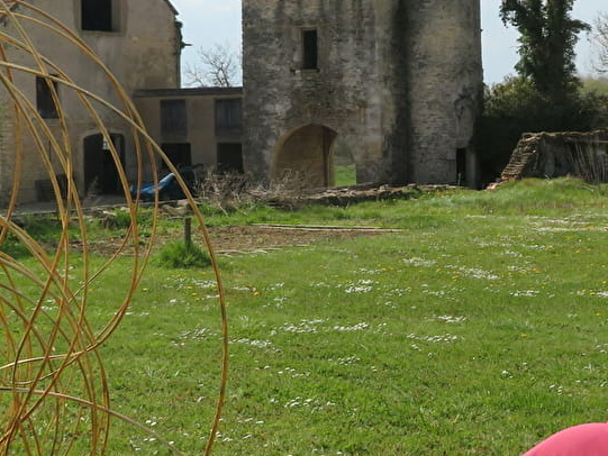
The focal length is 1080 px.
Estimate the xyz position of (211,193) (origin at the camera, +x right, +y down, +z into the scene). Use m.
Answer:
(-1.69, -0.65, 20.13)

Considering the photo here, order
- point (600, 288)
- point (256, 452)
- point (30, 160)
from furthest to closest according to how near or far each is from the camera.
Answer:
point (30, 160) > point (600, 288) > point (256, 452)

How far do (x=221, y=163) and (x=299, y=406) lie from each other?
2355 cm

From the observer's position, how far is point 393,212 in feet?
61.2

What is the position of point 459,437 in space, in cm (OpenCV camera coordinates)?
(74, 99, 516)

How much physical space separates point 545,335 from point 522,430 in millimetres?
2568

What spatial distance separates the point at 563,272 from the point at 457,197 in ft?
34.7

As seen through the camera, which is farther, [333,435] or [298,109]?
[298,109]

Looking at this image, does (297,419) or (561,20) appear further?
(561,20)

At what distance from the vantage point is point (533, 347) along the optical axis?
284 inches

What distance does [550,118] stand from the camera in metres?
28.0

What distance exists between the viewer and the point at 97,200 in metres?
23.1

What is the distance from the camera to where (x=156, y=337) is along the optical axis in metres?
7.70

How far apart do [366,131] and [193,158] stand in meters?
5.26

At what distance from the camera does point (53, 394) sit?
1442mm

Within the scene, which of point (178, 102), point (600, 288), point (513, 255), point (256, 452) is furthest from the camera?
point (178, 102)

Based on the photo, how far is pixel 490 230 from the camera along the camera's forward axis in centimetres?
1529

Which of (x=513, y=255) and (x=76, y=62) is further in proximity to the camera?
(x=76, y=62)

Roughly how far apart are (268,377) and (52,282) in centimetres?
494

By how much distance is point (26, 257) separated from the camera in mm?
12479

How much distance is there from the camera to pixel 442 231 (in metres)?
15.4

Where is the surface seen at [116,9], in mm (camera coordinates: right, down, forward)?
(-4671, -5490, 26996)

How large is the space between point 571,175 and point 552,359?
17.2 meters
